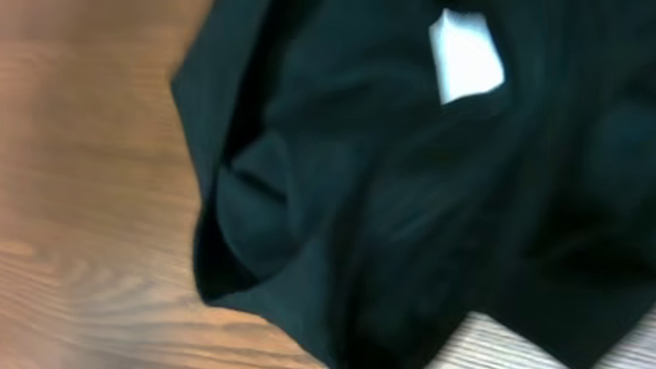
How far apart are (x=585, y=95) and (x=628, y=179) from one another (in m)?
0.036

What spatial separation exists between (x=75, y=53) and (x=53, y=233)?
0.495 ft

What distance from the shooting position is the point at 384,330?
25.7 centimetres

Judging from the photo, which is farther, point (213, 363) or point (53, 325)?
point (53, 325)

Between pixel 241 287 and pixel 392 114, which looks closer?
pixel 392 114

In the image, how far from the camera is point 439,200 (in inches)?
9.11

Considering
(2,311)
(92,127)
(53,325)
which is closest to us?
(92,127)

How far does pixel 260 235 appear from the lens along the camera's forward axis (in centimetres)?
28.3

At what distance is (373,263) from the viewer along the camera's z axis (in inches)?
9.94

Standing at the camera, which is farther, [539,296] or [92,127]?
[92,127]

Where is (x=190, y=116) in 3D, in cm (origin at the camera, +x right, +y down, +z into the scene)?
(-8.1, -4.0, 30.6)

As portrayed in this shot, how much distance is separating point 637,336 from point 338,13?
192 mm

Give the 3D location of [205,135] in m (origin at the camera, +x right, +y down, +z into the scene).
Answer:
(-0.070, -0.028, 0.297)

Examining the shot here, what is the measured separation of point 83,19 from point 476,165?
11.27 inches

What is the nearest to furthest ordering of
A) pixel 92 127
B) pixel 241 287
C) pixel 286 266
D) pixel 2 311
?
pixel 286 266 < pixel 241 287 < pixel 92 127 < pixel 2 311

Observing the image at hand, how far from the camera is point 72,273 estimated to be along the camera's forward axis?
0.415m

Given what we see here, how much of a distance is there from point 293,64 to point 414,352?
158 millimetres

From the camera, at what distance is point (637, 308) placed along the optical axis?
0.199 m

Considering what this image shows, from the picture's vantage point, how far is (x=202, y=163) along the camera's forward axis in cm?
30.3

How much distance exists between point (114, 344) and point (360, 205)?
0.266 meters

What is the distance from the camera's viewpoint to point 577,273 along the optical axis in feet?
0.679

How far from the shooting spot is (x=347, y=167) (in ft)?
0.823

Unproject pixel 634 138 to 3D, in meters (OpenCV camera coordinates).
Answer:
(0.116, -0.017, 0.193)
